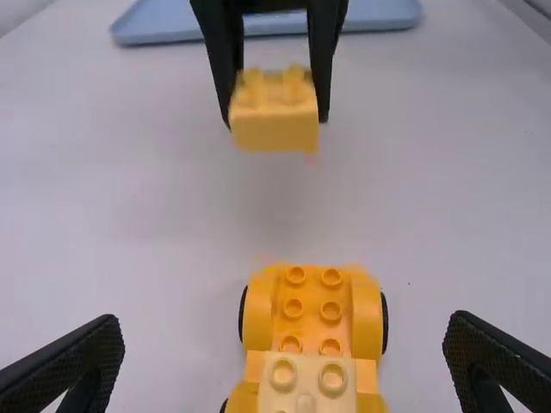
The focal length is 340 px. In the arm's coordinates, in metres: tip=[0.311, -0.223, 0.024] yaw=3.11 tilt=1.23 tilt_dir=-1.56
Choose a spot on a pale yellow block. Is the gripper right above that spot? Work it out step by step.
Pale yellow block: at (307, 388)
Where the gripper would land: (294, 364)
Gap right in the image ≈ 0.004 m
Gap up in the image ≈ -0.008 m
Image right, in the arm's axes = (cos(yaw), sin(yaw)) = (cos(3.11), sin(3.11)) = (-1.000, 0.032)
Image up, in the arm's axes = (-sin(yaw), cos(yaw)) = (-0.032, -1.000)
Move = gap right × image right + gap up × image up = 0.004 × (-1.000, 0.032) + (-0.008) × (-0.032, -1.000) = (-0.004, 0.008) m
New position = tip + move = (0.311, -0.223) + (-0.004, 0.008) = (0.307, -0.215) m
Distance to move = √((-0.004)² + 0.008²) = 0.009 m
Lined up (within 0.02 m)? 0.009 < 0.02, so yes
